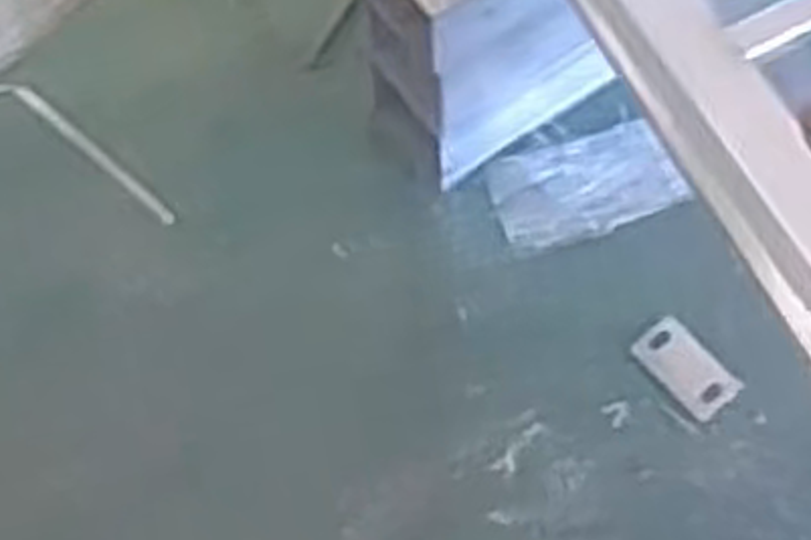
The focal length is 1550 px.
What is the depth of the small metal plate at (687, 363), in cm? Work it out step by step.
Edge pixels: (644, 329), (724, 408)
Real size ≈ 10.0 cm
Size in the image = √((724 − 644)² + (408 − 329)²) = 112 px
Depth = focal length × real size / size in the image = 1550 × 10.0 / 112 = 138.4 cm
